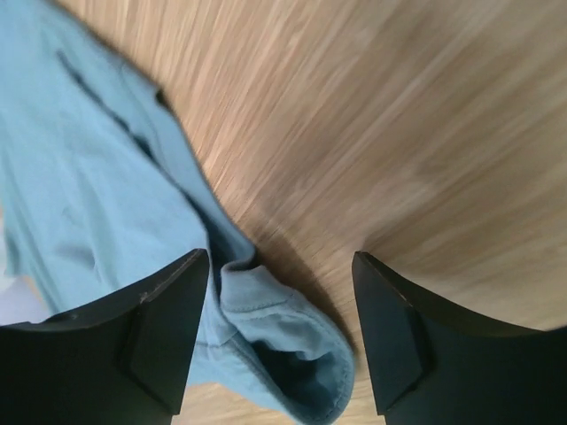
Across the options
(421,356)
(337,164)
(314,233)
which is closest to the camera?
(421,356)

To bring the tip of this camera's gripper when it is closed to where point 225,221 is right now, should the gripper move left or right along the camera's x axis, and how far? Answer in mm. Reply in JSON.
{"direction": "left", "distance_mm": 31}

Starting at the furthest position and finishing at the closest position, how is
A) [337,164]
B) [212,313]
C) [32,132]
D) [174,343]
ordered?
1. [32,132]
2. [212,313]
3. [337,164]
4. [174,343]

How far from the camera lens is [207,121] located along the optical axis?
0.170 meters

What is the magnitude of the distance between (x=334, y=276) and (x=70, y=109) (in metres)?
0.212

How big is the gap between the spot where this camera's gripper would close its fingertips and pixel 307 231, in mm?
22

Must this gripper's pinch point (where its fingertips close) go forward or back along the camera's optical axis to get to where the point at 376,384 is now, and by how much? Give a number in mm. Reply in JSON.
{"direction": "back", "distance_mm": 40}

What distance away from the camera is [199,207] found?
20.3 centimetres

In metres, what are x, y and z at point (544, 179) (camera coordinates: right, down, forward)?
(0.074, -0.009, 0.098)

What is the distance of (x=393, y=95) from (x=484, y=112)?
0.089ft

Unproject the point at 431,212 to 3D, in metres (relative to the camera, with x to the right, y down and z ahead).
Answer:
(0.052, 0.000, 0.123)

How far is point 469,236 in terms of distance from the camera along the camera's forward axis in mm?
119

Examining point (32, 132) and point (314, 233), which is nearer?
point (314, 233)

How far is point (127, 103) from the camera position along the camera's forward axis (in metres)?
0.195

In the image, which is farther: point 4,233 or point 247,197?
point 4,233

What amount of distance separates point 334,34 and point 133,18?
4.36 inches

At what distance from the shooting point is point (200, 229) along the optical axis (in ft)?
0.667

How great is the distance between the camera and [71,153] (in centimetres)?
26.9

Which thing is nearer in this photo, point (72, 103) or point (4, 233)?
point (72, 103)

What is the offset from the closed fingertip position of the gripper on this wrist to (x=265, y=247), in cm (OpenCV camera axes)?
(-0.8, 0.1, 4.0)

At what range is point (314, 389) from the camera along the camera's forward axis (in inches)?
7.34

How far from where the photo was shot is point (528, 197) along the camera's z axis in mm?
102

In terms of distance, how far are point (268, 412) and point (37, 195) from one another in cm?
34.7

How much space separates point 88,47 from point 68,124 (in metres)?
0.082

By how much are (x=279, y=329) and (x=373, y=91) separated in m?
0.116

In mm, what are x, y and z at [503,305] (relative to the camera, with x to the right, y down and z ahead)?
(78, 33, 123)

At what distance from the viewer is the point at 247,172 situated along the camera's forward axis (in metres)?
0.170
